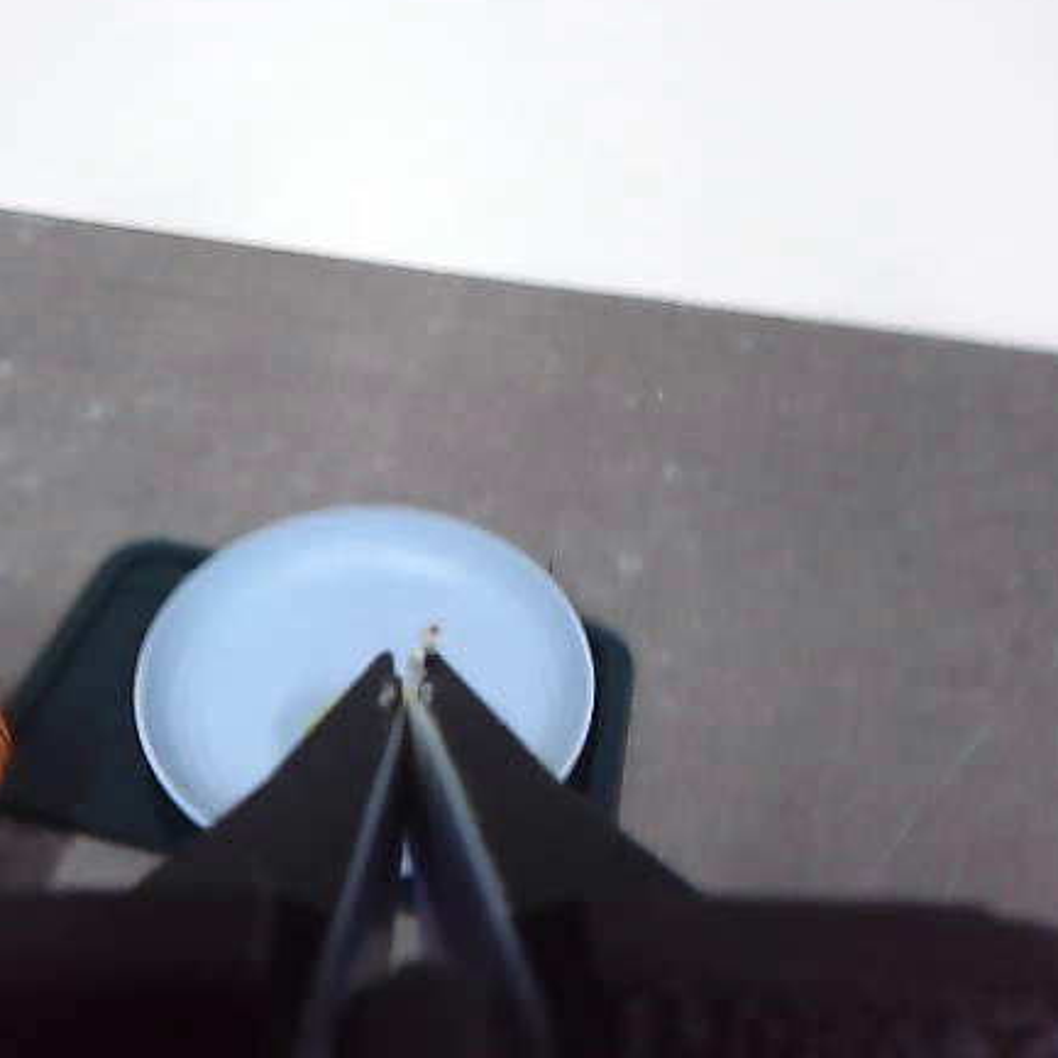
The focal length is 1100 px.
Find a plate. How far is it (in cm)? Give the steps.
Position in the image: (255, 643)
Edge pixels: (135, 684), (581, 624)
Apparent size = sqrt((581 - 135)^2 + (684 - 624)^2) = 450 px
True size ≈ 19.7 cm
Depth = focal length * true size / apparent size = 1100 * 19.7 / 450 = 48.2 cm
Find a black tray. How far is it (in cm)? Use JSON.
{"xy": [81, 775], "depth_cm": 46.4}
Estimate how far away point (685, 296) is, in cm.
77.6
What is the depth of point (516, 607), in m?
0.518
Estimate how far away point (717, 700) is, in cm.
50.8
